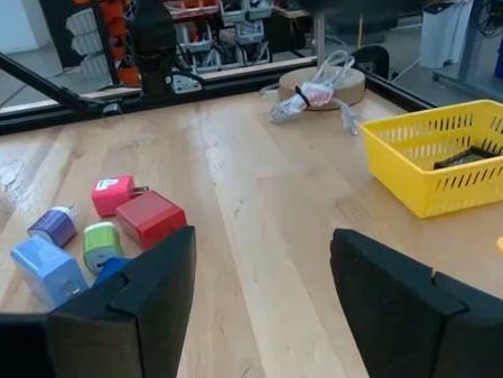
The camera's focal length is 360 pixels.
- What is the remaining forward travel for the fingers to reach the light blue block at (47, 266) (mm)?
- 129 millimeters.
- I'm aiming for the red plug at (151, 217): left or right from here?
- Left.
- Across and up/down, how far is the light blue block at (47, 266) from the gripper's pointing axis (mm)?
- Left 142 millimeters and down 98 millimeters.
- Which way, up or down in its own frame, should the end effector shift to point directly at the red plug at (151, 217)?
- Down.
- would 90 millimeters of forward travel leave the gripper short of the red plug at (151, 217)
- Yes.
